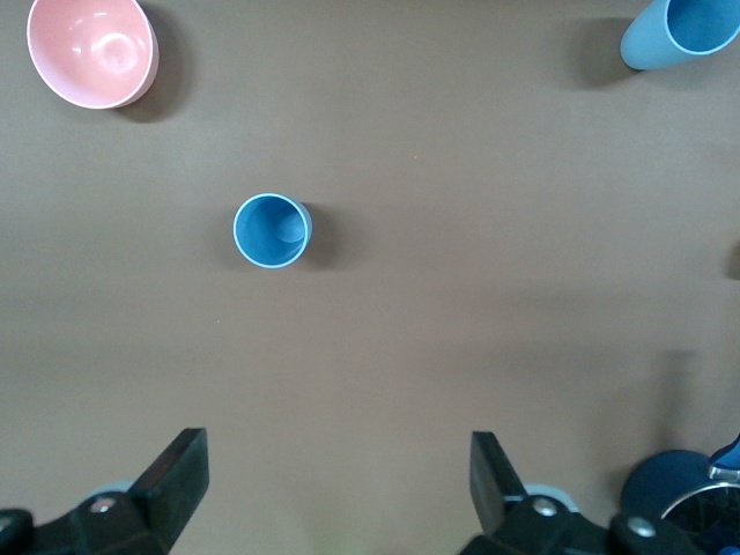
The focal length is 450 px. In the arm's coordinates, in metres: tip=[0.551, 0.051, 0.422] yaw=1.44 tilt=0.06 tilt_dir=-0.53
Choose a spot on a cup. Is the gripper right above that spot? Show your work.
Cup: pixel (273, 226)
Spot straight below the gripper: (368, 270)
Error right in the picture ≈ -0.120 m
Error up in the picture ≈ 0.060 m
Picture right, in the arm's axes = (cos(yaw), sin(yaw)) = (cos(1.44), sin(1.44)) = (0.130, 0.991)
Picture up, in the arm's axes = (-sin(yaw), cos(yaw)) = (-0.991, 0.130)
Move = error right × picture right + error up × picture up = -0.120 × (0.130, 0.991) + 0.060 × (-0.991, 0.130) = (-0.075, -0.111) m
Target = tip + move = (0.551, 0.051) + (-0.075, -0.111) = (0.476, -0.060) m
Distance to move = √((-0.075)² + (-0.111)²) = 0.134 m
Lined up (within 0.02 m)? 0.134 ≥ 0.02, so no
